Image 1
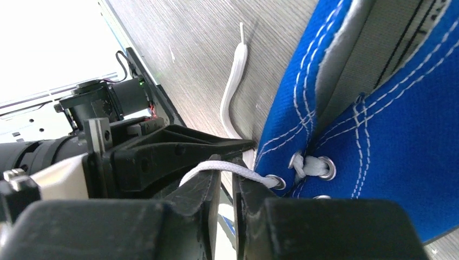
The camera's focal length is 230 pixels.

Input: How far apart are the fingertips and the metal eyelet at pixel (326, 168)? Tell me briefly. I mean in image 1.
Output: Something like 7.1 centimeters.
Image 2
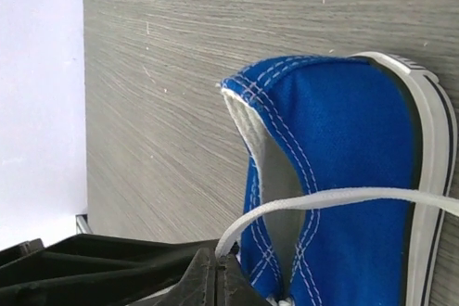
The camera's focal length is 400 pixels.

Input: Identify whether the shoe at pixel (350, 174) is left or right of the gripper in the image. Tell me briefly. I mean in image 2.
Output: Right, no doubt.
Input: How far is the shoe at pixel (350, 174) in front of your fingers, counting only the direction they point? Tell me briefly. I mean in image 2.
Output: 1.6 centimeters more.
